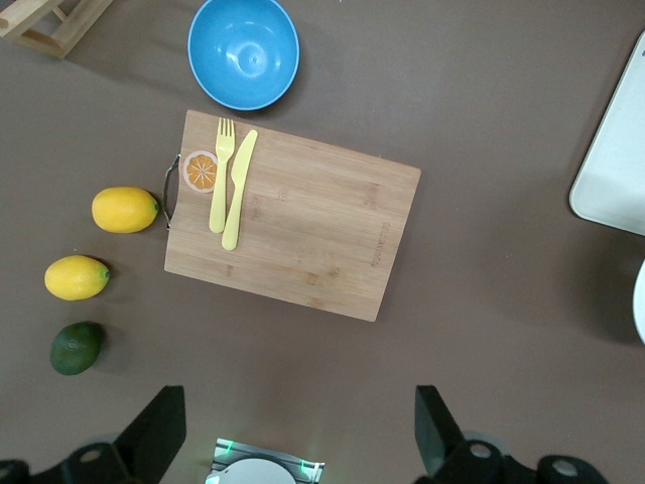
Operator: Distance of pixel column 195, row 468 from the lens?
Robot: 0.685 m.
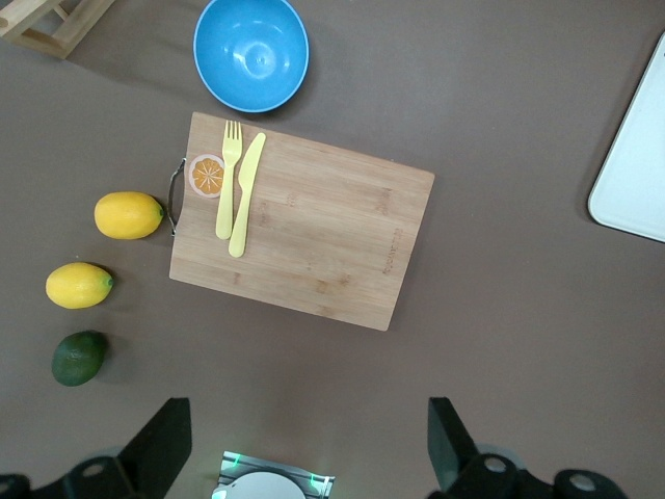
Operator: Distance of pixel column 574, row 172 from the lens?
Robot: 0.543 m.
